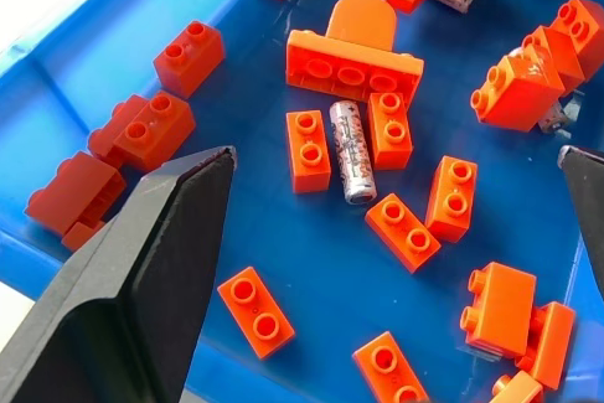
1. How wide is the orange brick at x=267, y=329 from the gripper's point of view? In meters, please.
0.014m
2. Could you tell me how long the orange brick at x=267, y=329 is in the real world? In meters, please.
0.028m
3. please estimate depth for the orange brick at x=267, y=329
In meters, please.
0.166m
